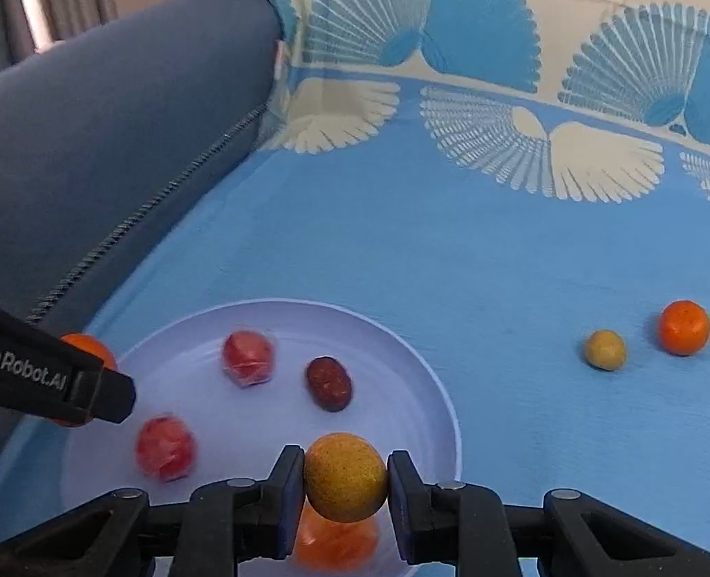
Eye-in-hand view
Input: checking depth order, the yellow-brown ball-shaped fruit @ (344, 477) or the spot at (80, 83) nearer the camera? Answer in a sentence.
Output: Of the spot at (80, 83) and the yellow-brown ball-shaped fruit @ (344, 477), the one nearer the lens is the yellow-brown ball-shaped fruit @ (344, 477).
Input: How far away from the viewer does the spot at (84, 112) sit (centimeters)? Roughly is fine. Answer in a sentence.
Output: From the lens, the spot at (84, 112) is about 32 cm away.
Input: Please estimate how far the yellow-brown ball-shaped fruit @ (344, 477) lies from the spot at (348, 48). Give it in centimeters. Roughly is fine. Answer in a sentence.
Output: As the crow flies, the yellow-brown ball-shaped fruit @ (344, 477) to the spot at (348, 48) is 54 cm.
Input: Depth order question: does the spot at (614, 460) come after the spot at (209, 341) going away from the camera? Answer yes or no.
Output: no
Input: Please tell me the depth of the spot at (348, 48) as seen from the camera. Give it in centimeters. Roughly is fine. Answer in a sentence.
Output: The distance between the lens and the spot at (348, 48) is 55 cm.
